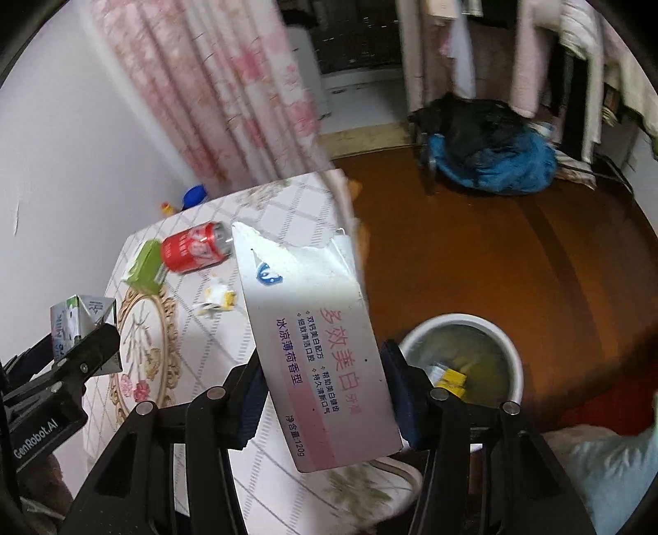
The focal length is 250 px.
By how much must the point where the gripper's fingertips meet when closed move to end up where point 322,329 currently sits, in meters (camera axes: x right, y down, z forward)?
(-0.003, -0.018, -0.037)

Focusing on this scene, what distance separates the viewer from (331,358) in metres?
0.090

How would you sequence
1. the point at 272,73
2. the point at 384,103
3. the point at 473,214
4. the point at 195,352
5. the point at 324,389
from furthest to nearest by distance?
the point at 384,103 > the point at 473,214 > the point at 272,73 > the point at 195,352 > the point at 324,389

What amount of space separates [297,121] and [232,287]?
0.805 meters

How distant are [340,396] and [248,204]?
417mm

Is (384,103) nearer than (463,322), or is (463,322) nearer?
(463,322)

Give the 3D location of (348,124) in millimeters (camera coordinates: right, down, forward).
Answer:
(137, -961, 1365)

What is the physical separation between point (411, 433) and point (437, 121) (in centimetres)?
116.5

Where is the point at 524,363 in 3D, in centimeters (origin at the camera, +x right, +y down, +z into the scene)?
(57.8, 24.4, 54.2)

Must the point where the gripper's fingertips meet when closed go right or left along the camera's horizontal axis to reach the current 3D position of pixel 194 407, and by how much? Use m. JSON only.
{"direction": "left", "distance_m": 0.042}

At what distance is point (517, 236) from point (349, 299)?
0.969 metres

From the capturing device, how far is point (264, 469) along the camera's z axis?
0.215 metres

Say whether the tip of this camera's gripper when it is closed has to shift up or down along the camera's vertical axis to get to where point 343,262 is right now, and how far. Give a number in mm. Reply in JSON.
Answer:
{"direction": "up", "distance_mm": 43}

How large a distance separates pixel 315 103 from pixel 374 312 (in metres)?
1.409

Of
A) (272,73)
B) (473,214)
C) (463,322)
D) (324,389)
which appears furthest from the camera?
(473,214)

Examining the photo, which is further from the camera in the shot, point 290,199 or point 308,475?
point 290,199

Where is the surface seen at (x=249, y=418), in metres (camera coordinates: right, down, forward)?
(-0.025, 0.046, 0.071)

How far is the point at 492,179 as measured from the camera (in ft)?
2.440

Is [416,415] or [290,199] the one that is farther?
[290,199]

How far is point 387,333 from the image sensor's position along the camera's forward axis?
70.4 cm

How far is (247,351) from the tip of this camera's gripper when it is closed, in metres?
0.196

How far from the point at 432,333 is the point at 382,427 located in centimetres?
39.4

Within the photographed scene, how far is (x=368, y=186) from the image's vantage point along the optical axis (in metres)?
1.027

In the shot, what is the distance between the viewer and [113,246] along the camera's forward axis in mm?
687

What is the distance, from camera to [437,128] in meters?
0.861

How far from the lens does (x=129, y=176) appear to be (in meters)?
0.769

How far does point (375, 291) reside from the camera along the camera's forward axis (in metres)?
0.778
